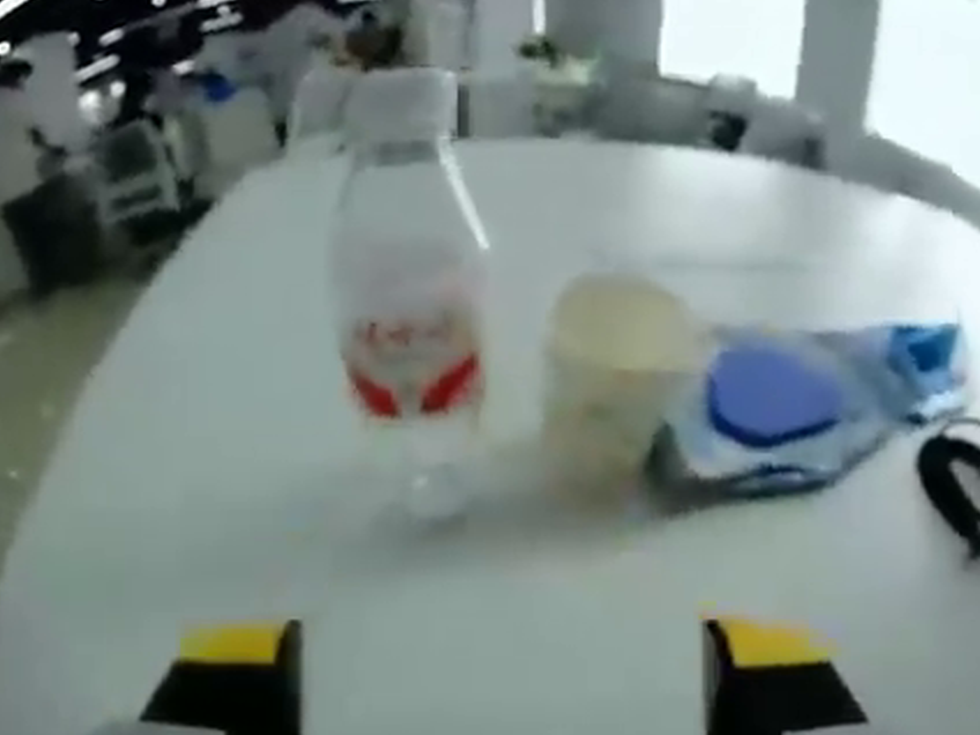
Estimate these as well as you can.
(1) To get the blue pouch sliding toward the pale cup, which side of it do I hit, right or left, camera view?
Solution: Right.
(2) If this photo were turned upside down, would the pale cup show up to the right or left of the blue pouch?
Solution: Right.
